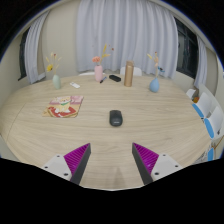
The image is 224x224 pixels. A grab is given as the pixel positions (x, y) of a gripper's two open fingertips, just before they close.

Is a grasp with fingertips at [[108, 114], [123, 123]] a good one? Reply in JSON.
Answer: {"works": true}

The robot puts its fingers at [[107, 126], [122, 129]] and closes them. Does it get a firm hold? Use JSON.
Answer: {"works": false, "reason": "slips"}

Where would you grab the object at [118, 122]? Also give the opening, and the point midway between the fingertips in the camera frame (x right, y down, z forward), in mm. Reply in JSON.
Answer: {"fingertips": [[107, 118], [123, 118]], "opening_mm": 81, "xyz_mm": [16, 32, 418]}

